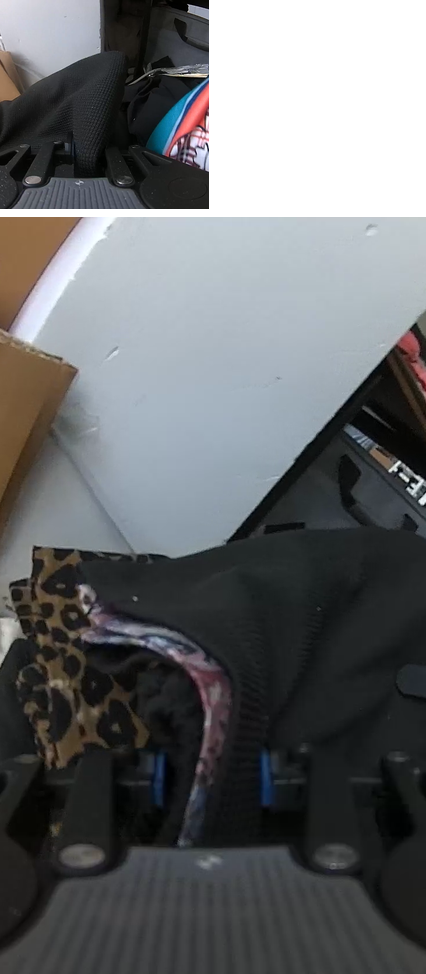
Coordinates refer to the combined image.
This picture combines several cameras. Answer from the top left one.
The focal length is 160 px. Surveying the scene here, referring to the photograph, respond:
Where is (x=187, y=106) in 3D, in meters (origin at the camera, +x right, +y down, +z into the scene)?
(0.081, 0.003, 0.135)

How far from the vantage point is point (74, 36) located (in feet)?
0.919

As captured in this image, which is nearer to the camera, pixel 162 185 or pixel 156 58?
pixel 162 185

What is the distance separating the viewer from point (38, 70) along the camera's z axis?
1.100 feet

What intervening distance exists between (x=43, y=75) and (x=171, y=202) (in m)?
0.360

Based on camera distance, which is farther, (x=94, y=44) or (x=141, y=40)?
(x=141, y=40)

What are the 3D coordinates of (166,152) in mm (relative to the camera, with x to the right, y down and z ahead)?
(63, 47, 142)

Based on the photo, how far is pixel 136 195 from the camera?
53 millimetres

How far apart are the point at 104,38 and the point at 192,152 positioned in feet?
0.822

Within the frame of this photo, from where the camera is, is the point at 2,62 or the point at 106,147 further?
the point at 2,62

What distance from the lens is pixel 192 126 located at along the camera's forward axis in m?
0.120

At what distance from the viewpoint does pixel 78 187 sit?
55mm

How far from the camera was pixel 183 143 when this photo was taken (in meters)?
0.125

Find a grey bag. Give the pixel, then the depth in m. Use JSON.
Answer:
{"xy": [197, 40], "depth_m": 0.366}

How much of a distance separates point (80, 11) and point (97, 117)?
0.229 metres

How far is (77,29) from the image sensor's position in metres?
0.270

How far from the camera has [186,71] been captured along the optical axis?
373mm

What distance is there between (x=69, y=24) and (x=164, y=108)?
242 mm
